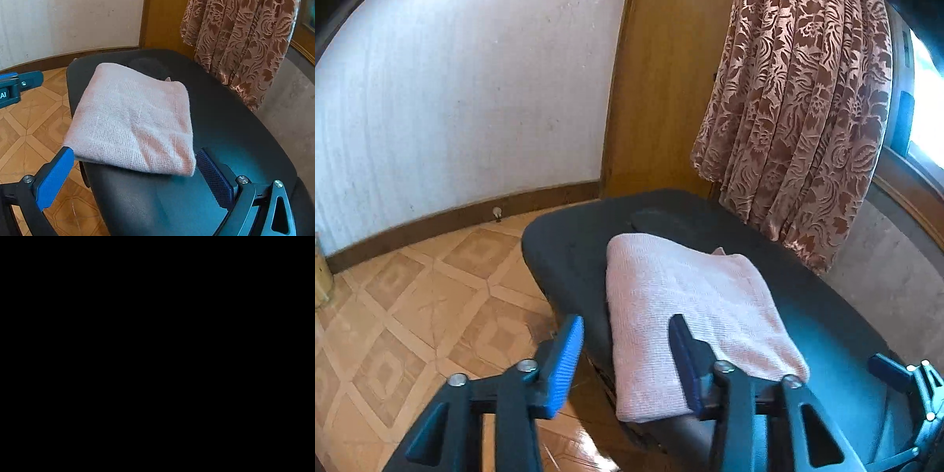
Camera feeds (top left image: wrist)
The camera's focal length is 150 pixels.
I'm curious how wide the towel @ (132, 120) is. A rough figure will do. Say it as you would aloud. twenty-six centimetres
